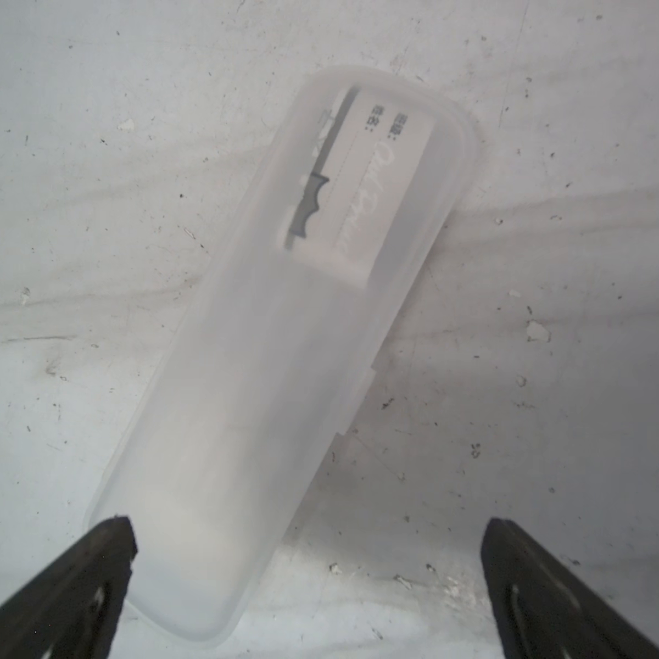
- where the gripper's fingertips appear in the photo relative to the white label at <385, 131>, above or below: below
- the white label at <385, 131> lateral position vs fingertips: 3.0 cm right
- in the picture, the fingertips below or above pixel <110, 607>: above
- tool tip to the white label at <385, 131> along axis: 11.3 cm
